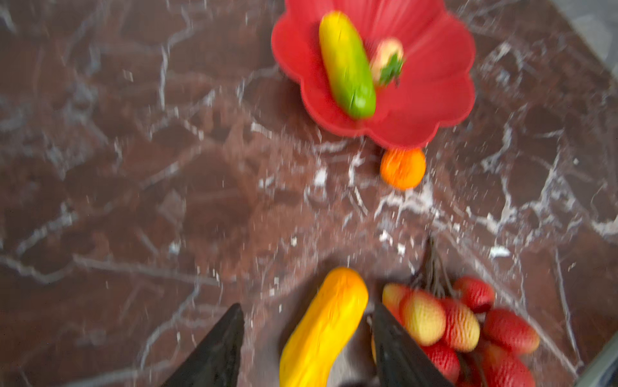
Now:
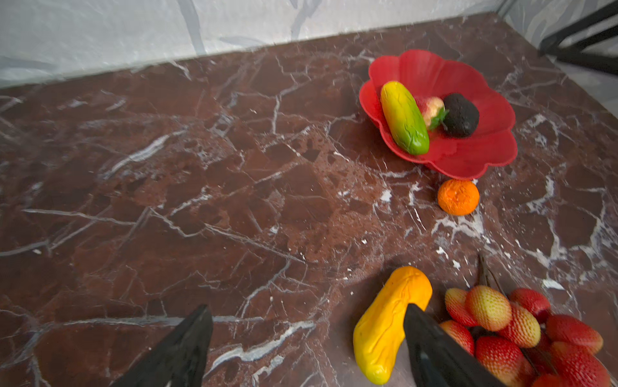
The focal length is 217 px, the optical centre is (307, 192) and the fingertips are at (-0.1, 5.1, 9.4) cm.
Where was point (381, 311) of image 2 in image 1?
[307, 337]
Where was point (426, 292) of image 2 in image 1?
[359, 303]
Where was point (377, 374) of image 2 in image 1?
out of view
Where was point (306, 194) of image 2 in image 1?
[216, 192]
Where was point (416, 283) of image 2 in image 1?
[347, 295]
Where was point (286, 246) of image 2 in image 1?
[193, 266]
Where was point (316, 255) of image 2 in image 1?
[234, 270]
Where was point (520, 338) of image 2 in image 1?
[458, 342]
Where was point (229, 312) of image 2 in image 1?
[124, 366]
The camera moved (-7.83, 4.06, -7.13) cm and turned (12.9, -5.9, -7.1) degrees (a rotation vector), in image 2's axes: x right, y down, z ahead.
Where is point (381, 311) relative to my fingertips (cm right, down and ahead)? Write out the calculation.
Same point in image 1: (307, 337)
Lens distortion: small
Without the rotation = (307, 337) rotated by (-12.9, 5.9, 7.1) degrees = (307, 422)
Shift in y = 422 - 311 = 111 px
Pixels from centre = 422 - 192 = 230 px
Depth = (focal length * move down - pixels from centre * move ahead) / shift = (217 * 4.06 - 230 * (-7.13)) / 111 = (881.02 - (-1639.9)) / 111 = 2520.92 / 111 = 22.7 cm
Right of the camera: about 7.7 cm
Down from the camera: about 11.6 cm
Offset = (right, down, depth) - fingertips = (7.7, 11.6, 22.7) - (-0.1, 5.1, 9.4) = (7.8, 6.5, 13.3) cm
If I closed now, would that point be between the fingertips? no
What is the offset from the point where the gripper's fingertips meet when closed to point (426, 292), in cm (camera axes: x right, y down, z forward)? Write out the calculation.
Same point in image 1: (359, 303)
Lens distortion: small
Without the rotation = (359, 303) rotated by (-12.9, 5.9, 7.1) degrees = (374, 388)
Shift in y = 388 - 292 = 96 px
Pixels from centre = 388 - 192 = 196 px
Depth = (focal length * move down - pixels from centre * move ahead) / shift = (217 * 4.06 - 196 * (-7.13)) / 96 = (881.02 - (-1397.48)) / 96 = 2278.5 / 96 = 23.7 cm
Right of the camera: about 12.9 cm
Down from the camera: about 10.3 cm
Offset = (right, down, depth) - fingertips = (12.9, 10.3, 23.7) - (-0.1, 5.1, 9.4) = (13.0, 5.2, 14.3) cm
If I closed now, would that point be between the fingertips? no
